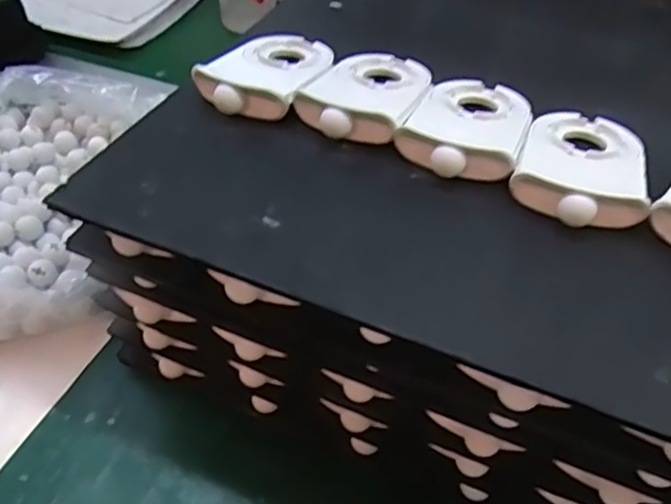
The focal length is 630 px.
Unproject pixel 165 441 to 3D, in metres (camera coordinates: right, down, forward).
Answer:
(-0.094, 0.105, 0.347)

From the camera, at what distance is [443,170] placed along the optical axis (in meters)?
0.293

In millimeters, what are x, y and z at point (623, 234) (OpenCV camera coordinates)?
(125, -8, 273)

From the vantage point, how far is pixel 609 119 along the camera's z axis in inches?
12.93

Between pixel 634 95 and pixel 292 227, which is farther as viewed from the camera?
pixel 634 95

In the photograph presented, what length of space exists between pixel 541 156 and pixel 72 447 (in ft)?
0.948

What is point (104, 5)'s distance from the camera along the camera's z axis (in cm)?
73.2

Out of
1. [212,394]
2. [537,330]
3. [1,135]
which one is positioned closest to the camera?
[537,330]

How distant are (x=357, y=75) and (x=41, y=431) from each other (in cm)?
26.6

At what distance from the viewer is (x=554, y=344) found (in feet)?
0.760

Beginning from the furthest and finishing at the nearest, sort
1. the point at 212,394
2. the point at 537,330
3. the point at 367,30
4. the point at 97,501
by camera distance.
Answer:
the point at 367,30
the point at 212,394
the point at 97,501
the point at 537,330

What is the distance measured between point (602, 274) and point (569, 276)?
15 mm

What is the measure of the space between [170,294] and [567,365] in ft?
0.633

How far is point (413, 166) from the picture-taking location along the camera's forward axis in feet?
1.001

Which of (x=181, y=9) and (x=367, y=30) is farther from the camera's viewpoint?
(x=181, y=9)

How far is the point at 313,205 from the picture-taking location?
284 mm

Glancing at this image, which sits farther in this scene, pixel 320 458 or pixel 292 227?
pixel 320 458

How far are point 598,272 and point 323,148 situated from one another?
0.461ft

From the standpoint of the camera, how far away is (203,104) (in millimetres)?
339

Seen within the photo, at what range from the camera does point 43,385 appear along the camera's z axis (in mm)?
373

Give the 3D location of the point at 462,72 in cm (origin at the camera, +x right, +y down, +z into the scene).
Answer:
(7.3, -10.3, 36.1)

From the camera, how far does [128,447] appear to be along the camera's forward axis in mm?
345

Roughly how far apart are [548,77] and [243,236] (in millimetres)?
206
